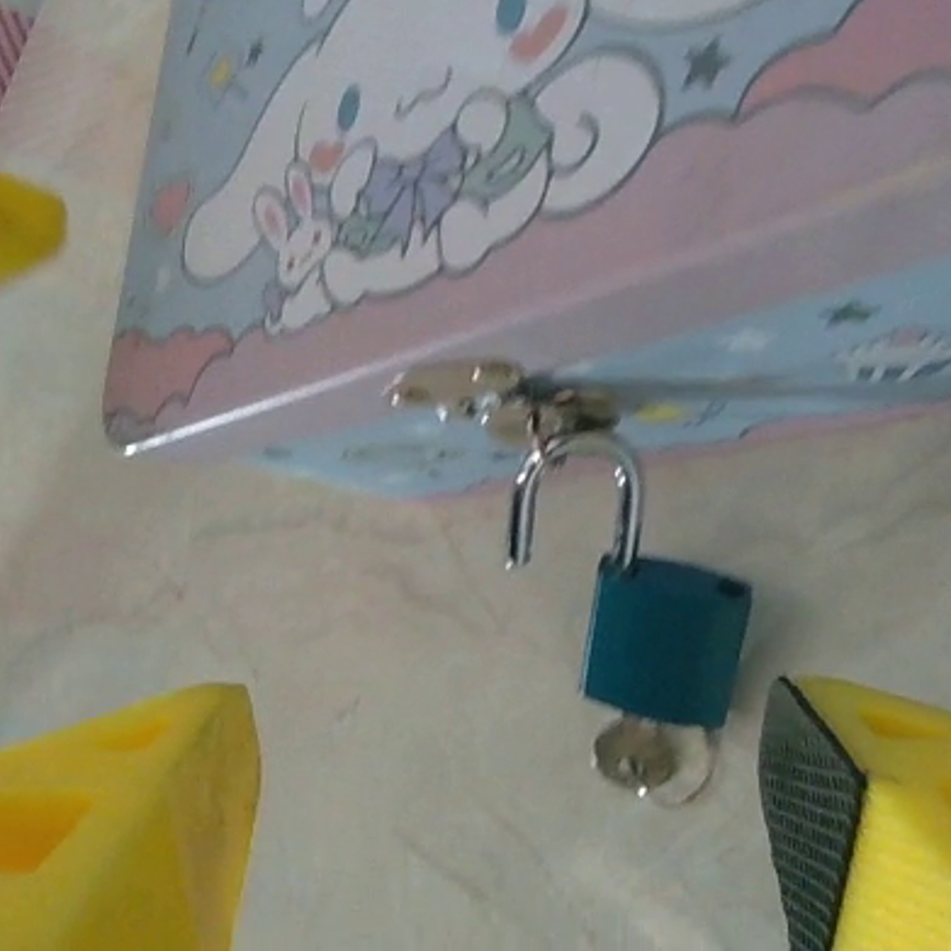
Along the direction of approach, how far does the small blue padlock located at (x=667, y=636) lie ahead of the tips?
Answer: 0.047 m
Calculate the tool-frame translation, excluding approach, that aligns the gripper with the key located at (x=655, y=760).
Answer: 0.026 m right, 0.060 m down
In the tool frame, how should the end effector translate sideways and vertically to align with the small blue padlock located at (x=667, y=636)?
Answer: 0.025 m right, 0.030 m down
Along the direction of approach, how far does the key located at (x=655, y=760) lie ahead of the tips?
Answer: 0.050 m
